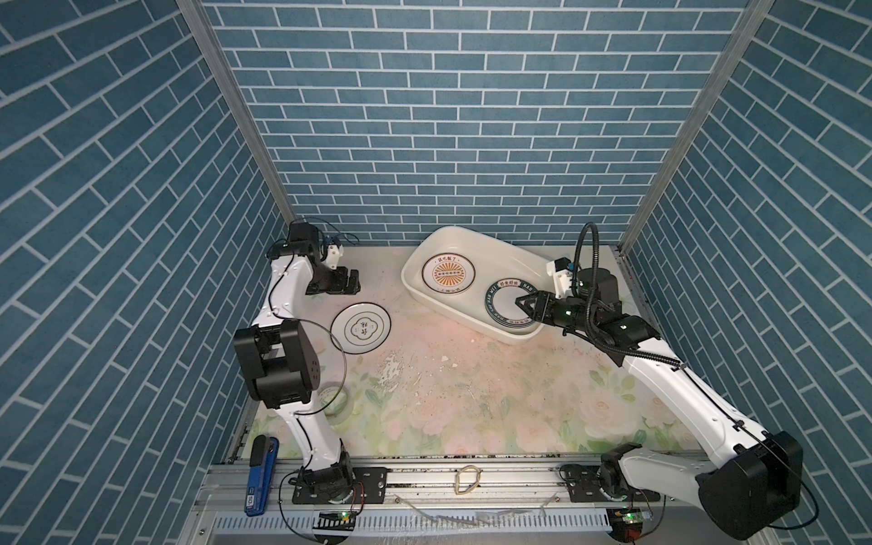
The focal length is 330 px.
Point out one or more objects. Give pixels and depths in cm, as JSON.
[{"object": "orange sunburst plate", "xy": [445, 273], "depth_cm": 113.7}, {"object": "beige rubber band loop", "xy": [458, 490], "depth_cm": 73.8}, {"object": "aluminium base rail", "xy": [221, 489], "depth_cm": 75.8}]
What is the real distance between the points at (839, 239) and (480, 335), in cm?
75.8
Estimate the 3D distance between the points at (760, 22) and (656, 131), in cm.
27.2
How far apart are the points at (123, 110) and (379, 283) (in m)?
0.713
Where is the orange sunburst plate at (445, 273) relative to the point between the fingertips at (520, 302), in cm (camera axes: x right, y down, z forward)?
-18.2, -7.1, 35.3
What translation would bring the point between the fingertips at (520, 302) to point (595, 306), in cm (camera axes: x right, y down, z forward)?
9.2, -0.7, -19.8
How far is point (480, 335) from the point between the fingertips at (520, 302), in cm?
25.5
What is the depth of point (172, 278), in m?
0.665
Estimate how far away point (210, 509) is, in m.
0.727
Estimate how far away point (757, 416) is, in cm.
73.2
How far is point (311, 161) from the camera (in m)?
1.003
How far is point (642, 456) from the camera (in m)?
0.627
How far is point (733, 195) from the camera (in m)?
0.790
